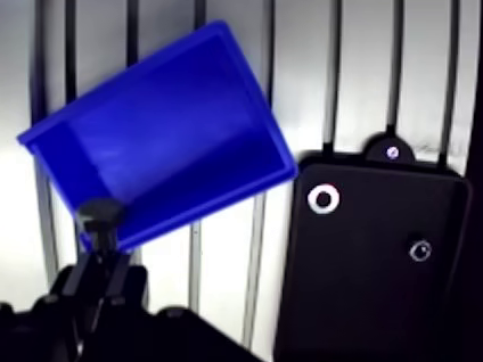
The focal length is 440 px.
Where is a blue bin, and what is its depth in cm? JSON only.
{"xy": [163, 142], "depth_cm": 33.0}
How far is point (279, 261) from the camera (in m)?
0.355
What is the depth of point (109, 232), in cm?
16.3
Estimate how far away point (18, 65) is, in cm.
30.7
